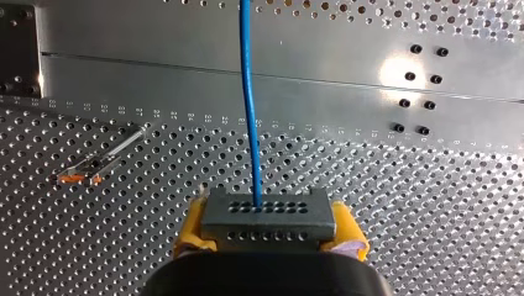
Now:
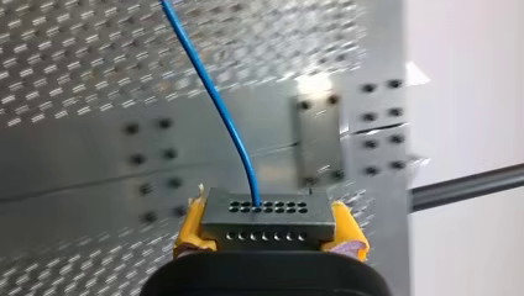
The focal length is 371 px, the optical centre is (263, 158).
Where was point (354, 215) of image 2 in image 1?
out of view
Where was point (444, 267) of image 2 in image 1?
out of view
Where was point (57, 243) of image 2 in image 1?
[320, 126]
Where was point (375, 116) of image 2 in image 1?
out of view
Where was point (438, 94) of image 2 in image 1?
out of view
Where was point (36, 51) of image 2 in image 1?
out of view
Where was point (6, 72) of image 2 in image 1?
out of view
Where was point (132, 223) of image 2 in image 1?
[380, 129]
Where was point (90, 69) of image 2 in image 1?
out of view
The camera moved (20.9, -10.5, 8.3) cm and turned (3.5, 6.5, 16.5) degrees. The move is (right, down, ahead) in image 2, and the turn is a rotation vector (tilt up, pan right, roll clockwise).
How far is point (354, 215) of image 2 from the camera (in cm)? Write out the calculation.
In image 1: out of view, so can't triangulate
Depth ≈ 42.1 cm
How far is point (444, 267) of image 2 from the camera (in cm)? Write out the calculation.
In image 1: out of view, so can't triangulate
Depth ≈ 49.2 cm
